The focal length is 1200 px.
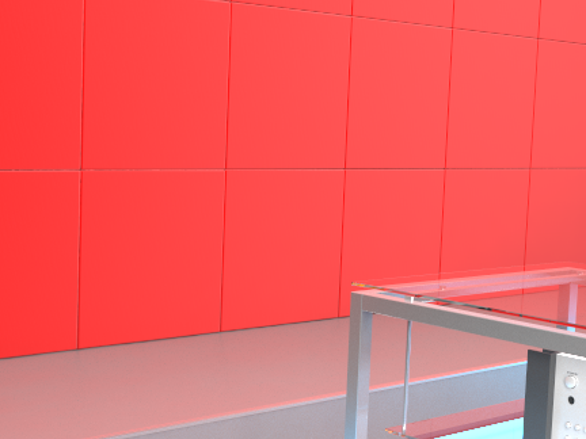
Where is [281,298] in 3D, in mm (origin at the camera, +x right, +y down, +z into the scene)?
(-36, 254, 3848)

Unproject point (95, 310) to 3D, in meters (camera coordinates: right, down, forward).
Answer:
(-0.55, 0.26, 3.39)

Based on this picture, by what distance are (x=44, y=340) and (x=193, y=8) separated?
104 cm

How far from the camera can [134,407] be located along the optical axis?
2.76m

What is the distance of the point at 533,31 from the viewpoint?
4572 mm

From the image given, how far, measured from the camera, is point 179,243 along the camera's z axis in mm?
3564

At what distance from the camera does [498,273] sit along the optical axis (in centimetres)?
196

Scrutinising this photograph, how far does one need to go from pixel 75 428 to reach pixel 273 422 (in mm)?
476

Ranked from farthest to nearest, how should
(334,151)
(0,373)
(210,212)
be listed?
(334,151) → (210,212) → (0,373)

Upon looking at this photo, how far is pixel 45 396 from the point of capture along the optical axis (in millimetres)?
2830

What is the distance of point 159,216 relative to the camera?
11.5 ft

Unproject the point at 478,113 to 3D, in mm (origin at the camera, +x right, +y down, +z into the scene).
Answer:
(681, -391, 4403)

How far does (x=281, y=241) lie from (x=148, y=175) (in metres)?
0.56

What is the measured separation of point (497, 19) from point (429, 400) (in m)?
1.80

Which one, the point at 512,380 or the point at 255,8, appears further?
the point at 255,8

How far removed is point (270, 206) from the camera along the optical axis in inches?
149

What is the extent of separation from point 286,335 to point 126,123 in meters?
0.82

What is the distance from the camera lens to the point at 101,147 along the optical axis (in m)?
3.35

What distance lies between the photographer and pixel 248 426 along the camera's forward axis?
2747 mm

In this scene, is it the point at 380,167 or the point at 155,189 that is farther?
the point at 380,167

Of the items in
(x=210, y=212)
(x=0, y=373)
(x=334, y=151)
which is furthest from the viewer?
(x=334, y=151)

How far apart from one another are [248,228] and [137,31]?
2.33 ft

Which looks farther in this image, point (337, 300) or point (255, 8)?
point (337, 300)
